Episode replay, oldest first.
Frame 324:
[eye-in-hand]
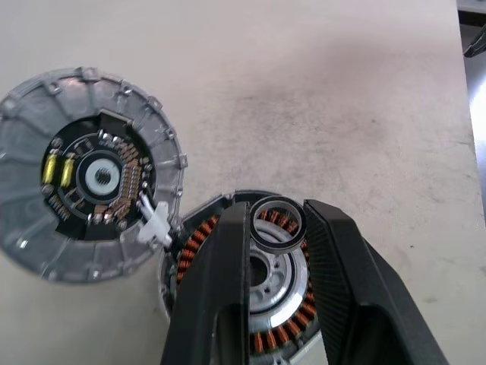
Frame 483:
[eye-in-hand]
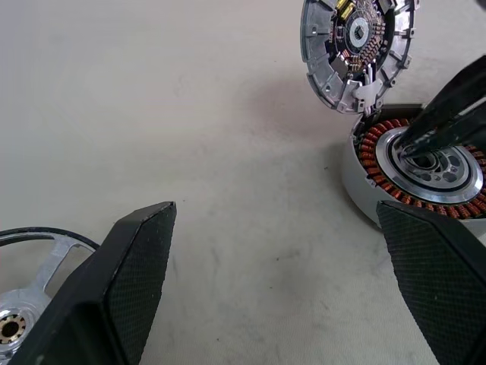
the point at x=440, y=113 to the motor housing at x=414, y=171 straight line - 39 millimeters
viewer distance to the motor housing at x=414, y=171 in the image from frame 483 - 176 millimeters
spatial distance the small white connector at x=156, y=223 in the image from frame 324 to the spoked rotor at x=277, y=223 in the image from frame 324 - 54 millimeters
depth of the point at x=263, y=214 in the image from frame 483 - 179 millimeters
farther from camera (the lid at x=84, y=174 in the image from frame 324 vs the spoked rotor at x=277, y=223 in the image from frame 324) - the spoked rotor
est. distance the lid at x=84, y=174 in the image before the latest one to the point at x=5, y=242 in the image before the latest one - 32 millimeters
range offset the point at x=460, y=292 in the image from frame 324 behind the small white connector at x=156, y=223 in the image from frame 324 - 43 millimeters
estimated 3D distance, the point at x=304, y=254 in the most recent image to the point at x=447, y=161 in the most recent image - 106 millimeters
